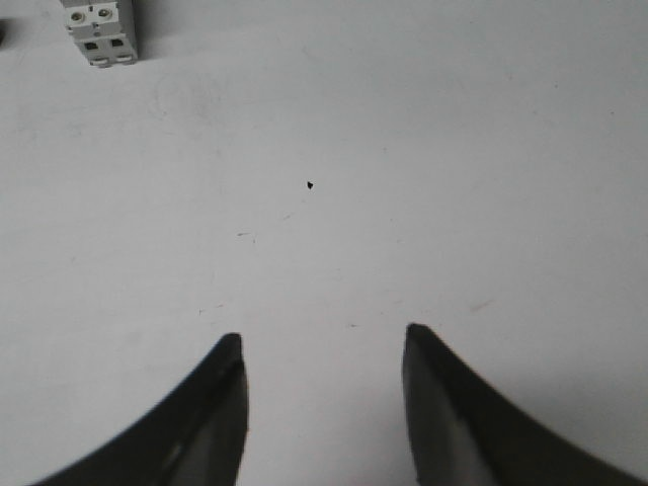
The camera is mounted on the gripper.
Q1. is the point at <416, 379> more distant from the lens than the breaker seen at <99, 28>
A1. No.

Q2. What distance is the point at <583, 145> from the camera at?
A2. 37.2 centimeters.

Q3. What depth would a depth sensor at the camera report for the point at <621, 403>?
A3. 31.1 centimeters.

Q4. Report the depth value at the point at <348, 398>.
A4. 30.5 centimeters.

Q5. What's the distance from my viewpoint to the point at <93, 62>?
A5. 36.9 centimeters.

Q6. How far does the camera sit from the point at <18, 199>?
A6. 33.7 centimeters.

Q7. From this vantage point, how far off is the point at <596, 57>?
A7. 40.0 centimeters.

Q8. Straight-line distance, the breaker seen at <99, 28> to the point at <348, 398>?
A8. 29.2 centimeters.

